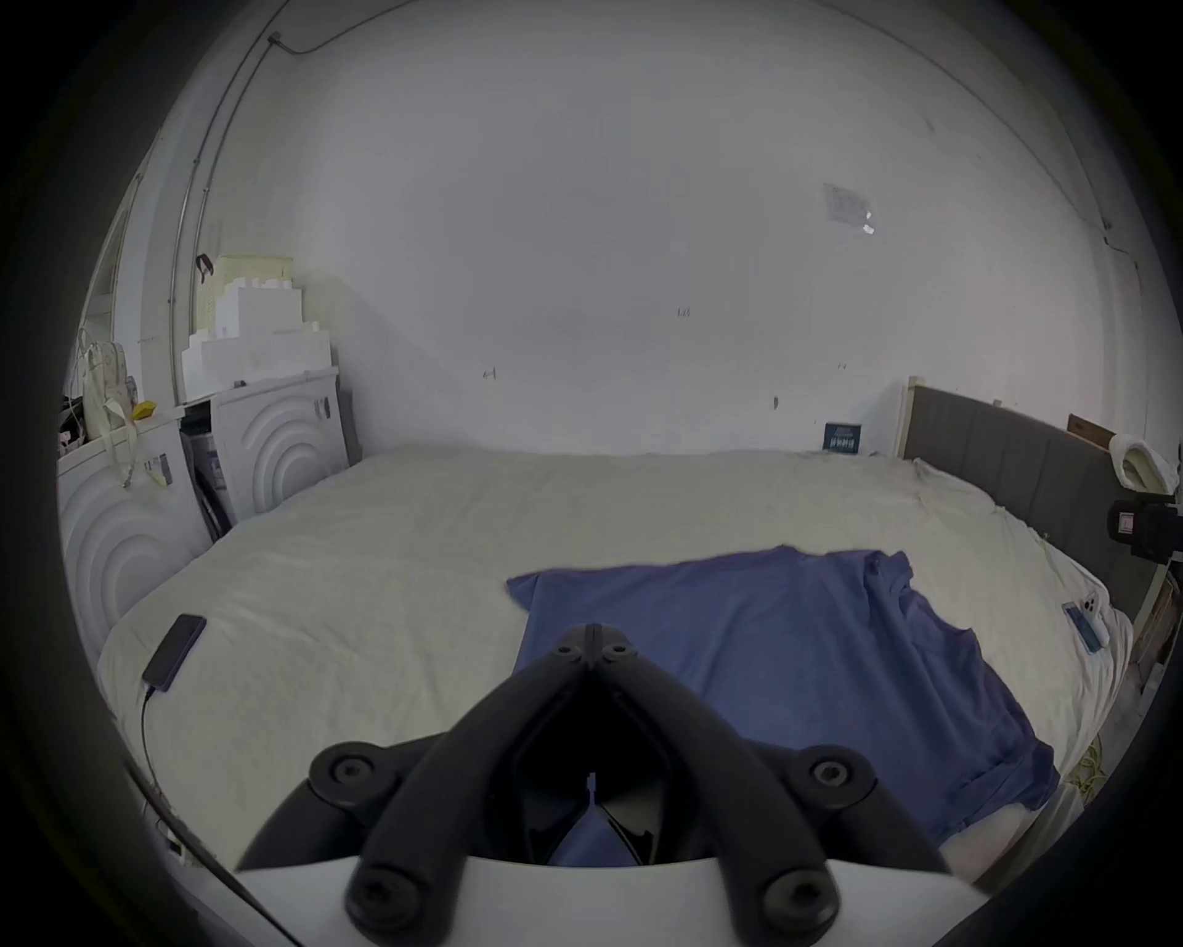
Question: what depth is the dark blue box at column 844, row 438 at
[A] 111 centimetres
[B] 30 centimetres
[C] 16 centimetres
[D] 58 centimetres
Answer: [A] 111 centimetres

